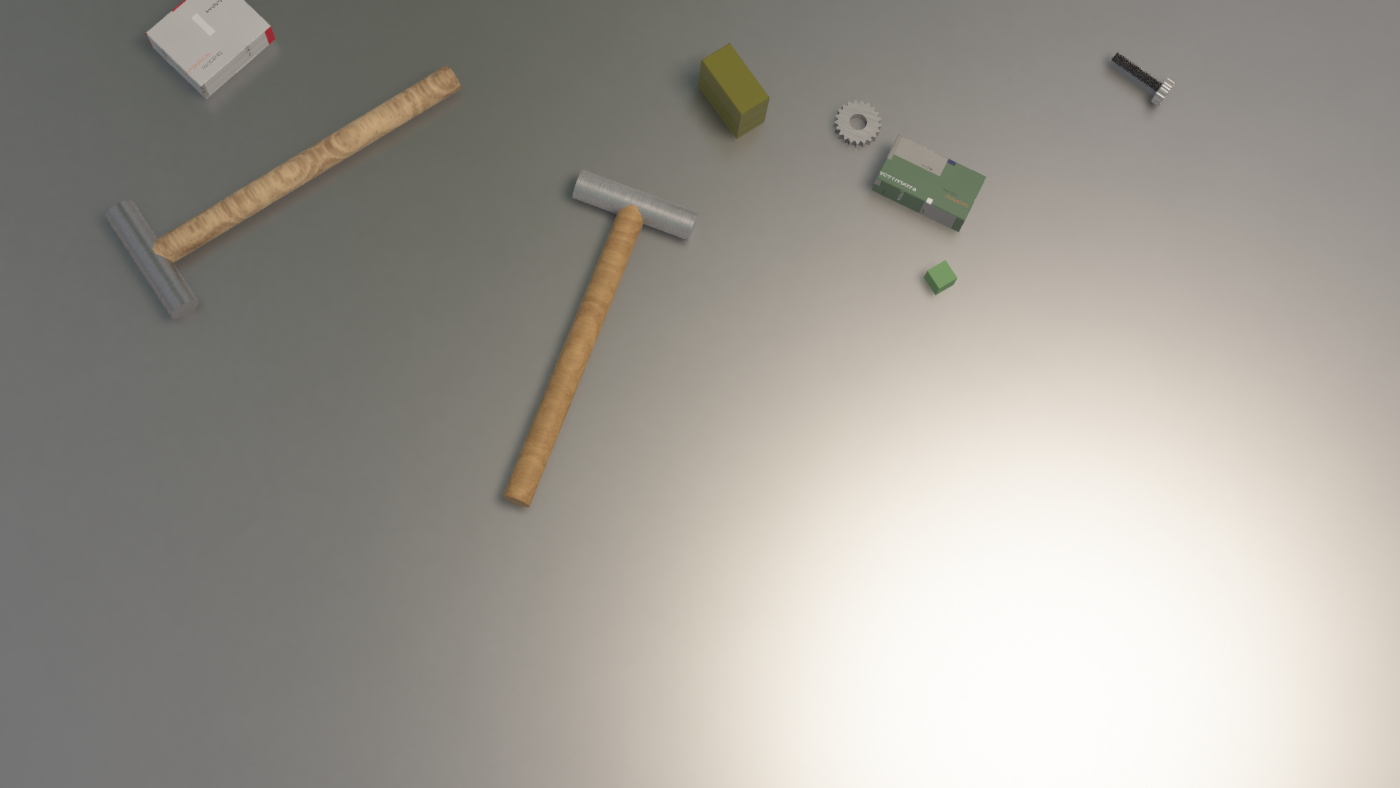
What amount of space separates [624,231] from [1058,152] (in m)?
0.41

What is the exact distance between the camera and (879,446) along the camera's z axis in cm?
175.0

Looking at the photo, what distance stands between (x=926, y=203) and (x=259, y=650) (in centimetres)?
69.5

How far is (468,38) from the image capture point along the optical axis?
182.8cm

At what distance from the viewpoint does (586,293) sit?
68.92 inches

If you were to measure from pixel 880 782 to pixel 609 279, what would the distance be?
1.604 feet

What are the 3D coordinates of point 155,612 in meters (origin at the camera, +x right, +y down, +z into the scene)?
(-0.456, 0.183, 1.679)

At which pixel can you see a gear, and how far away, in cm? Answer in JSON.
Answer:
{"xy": [861, 114], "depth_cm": 181.9}

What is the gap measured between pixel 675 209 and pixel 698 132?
9.0 cm

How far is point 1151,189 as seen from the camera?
1.83m

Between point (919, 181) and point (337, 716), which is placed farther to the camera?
point (919, 181)

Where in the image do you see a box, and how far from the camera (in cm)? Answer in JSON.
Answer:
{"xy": [733, 90], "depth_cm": 176.7}

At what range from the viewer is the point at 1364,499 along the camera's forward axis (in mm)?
1762

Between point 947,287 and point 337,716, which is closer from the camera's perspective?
point 337,716

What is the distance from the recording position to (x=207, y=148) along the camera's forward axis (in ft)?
5.86

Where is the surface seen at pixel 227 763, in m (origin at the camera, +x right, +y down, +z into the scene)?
(-0.389, 0.304, 1.650)

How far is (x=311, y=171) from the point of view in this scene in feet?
5.79

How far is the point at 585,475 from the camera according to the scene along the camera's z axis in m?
1.73
